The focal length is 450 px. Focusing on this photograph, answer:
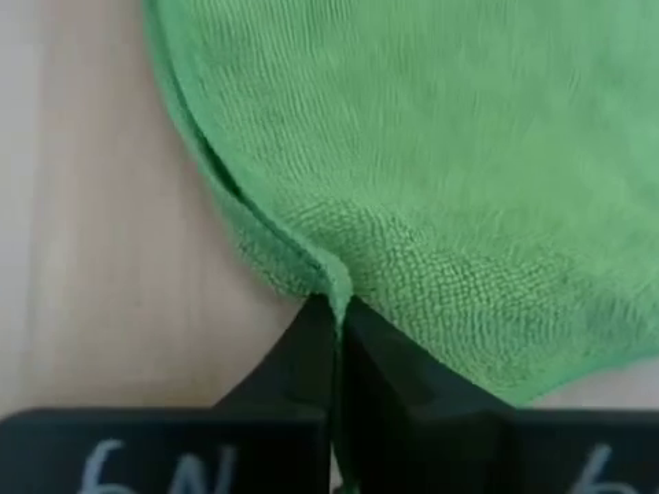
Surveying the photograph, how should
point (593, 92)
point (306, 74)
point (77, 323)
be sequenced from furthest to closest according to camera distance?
1. point (593, 92)
2. point (306, 74)
3. point (77, 323)

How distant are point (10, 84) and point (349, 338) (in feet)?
0.38

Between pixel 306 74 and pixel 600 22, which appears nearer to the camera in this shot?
pixel 306 74

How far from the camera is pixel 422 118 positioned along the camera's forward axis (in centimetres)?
13.6

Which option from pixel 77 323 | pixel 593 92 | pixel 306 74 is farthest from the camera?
pixel 593 92

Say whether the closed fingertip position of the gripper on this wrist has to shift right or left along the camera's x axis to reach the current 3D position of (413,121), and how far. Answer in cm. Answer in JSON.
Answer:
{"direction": "right", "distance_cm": 2.3}

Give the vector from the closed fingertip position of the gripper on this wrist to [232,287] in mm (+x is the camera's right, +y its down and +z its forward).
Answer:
(-27, -8, 5)

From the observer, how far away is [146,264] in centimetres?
11.1

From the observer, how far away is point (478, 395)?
6.3 centimetres

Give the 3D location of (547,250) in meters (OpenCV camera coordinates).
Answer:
(0.061, 0.001, 0.131)

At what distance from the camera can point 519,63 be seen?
15.1cm

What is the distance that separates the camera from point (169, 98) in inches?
4.67

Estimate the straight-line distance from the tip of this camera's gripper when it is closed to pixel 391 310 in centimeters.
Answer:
1.4

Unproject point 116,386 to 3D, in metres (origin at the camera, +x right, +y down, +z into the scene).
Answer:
(-0.051, 0.033, 0.103)

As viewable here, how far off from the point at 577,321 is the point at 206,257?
102 mm

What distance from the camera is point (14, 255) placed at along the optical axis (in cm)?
10.5

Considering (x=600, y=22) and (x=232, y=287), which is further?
(x=600, y=22)

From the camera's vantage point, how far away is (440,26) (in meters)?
0.15

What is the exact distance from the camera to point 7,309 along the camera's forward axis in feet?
0.33

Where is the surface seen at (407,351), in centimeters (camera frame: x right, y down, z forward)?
(1.3, 1.8, 7.6)

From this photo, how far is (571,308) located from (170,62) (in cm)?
12.9

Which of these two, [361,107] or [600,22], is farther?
[600,22]

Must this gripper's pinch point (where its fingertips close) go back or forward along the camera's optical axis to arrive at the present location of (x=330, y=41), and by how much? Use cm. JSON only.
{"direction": "forward", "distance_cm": 2.4}

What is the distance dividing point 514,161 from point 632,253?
43 millimetres

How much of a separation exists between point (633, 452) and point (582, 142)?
5.31 inches

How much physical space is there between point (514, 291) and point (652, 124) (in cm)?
8.7

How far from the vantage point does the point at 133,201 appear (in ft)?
0.38
